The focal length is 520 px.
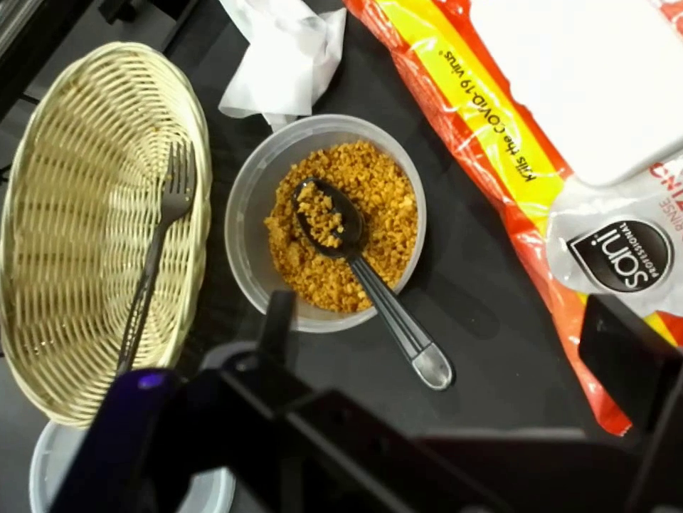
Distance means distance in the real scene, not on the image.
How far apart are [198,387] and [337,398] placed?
35 millimetres

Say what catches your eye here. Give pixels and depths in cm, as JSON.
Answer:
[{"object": "round translucent plastic tub", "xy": [250, 221], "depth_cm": 31.7}, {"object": "dark plastic fork", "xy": [153, 250], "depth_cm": 34.0}, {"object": "black plastic spoon", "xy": [379, 288], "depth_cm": 28.3}, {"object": "pale yellow oval woven basket", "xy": [76, 234], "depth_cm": 37.7}, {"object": "crumpled white tissue", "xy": [290, 60], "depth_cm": 31.9}, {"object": "round translucent plastic lid", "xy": [57, 457], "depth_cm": 38.1}]

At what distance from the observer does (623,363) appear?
0.137 metres

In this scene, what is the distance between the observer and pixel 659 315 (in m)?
0.218

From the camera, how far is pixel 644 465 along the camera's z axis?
0.076 m

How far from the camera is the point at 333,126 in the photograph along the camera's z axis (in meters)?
0.291

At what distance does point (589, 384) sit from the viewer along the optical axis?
23.3 cm

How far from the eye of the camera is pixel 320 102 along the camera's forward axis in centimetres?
33.5

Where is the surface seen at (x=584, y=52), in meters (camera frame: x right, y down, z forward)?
(0.107, -0.090, 0.228)

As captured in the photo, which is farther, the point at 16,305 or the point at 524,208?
the point at 16,305

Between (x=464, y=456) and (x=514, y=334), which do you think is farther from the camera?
(x=514, y=334)

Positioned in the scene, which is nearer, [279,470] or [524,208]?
[279,470]

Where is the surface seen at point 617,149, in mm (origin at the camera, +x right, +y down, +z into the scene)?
(118, -46, 221)

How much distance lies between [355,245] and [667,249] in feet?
0.492

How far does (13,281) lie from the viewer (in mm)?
352

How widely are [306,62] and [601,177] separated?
0.594ft

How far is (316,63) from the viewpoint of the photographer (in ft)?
1.031

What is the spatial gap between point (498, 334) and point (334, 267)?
100 mm
